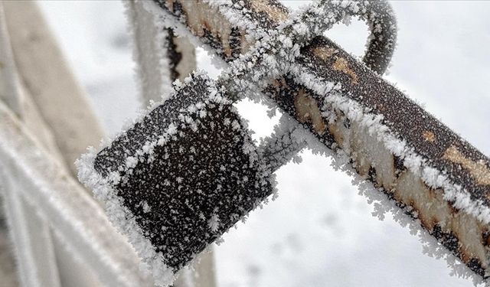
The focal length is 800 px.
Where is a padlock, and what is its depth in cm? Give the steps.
Location: (179, 175)
Edges: (125, 233), (237, 114)
Size in the image = sqrt((237 - 125)^2 + (233 - 114)^2) = 163 px
Physical size: about 6.3 cm
Depth = focal length * physical size / size in the image = 800 * 6.3 / 163 = 30.9 cm
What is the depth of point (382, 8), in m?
0.339
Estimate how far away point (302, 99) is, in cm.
31.7
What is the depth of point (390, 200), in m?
0.307
